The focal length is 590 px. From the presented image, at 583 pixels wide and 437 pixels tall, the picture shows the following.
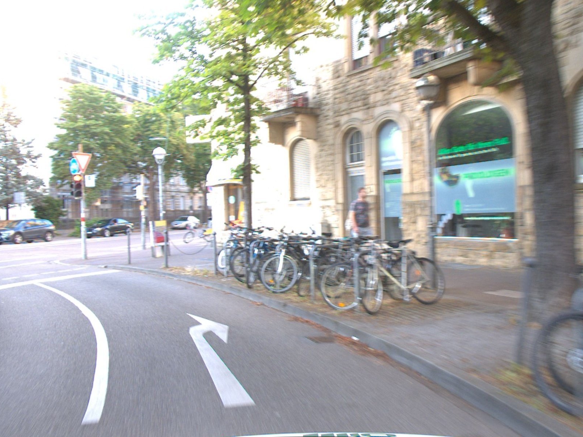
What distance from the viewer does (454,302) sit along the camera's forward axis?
8.74 metres

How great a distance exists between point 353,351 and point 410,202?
30.6 feet

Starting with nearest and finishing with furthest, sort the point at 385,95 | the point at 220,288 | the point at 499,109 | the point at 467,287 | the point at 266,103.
the point at 467,287
the point at 220,288
the point at 499,109
the point at 385,95
the point at 266,103

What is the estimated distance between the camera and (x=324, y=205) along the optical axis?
18.9 meters

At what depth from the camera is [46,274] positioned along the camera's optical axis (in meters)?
17.1

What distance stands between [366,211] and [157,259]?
28.3 ft

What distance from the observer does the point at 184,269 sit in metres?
16.0

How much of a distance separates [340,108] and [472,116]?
4.67m

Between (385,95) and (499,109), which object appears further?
(385,95)

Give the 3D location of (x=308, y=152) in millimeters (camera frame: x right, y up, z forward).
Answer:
(569, 2146, 19942)

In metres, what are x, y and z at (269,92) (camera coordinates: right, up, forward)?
(-0.71, 4.00, 19.66)

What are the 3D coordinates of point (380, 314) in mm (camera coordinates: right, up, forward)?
(1277, -1299, 8340)

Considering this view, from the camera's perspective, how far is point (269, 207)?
838 inches

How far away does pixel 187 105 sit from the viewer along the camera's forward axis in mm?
18284

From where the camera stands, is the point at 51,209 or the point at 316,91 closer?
the point at 316,91

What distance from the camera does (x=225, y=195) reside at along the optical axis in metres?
23.3

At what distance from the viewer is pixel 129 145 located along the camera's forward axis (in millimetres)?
60150

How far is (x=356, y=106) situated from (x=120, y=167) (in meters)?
42.8

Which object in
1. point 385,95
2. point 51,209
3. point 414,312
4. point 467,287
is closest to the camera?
point 414,312

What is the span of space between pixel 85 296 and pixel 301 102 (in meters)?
9.42

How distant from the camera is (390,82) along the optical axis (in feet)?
53.1

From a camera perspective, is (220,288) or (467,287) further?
(220,288)

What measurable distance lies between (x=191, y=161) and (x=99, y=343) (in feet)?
195
